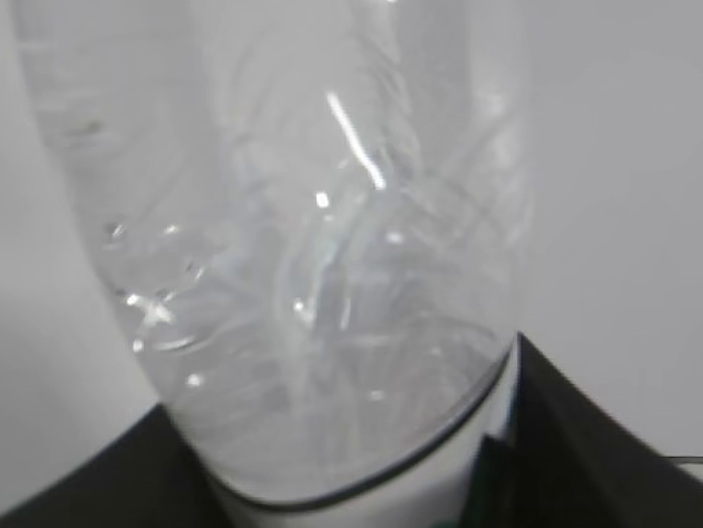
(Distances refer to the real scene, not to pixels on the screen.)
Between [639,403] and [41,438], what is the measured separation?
252 millimetres

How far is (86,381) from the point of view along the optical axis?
0.920ft

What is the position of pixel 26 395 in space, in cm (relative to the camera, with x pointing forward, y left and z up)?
(24.9, 11.8, -4.7)

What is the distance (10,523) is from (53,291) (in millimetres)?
211

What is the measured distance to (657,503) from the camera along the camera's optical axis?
69mm

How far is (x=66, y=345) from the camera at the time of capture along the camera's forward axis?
270 mm

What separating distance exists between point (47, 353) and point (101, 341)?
0.032 m

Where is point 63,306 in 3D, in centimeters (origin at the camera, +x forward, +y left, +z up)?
(26.9, 11.4, -1.7)

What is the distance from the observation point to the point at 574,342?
306mm

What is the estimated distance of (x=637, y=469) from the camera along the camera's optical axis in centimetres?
7.6

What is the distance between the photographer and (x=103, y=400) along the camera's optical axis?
0.290 metres

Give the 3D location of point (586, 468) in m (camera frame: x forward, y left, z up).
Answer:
(0.076, -0.027, -0.023)

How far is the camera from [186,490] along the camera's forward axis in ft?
0.273

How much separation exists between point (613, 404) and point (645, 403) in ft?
0.047

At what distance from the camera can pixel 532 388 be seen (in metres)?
0.094

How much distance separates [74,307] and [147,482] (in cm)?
21.8

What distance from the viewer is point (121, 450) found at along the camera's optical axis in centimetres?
8.3
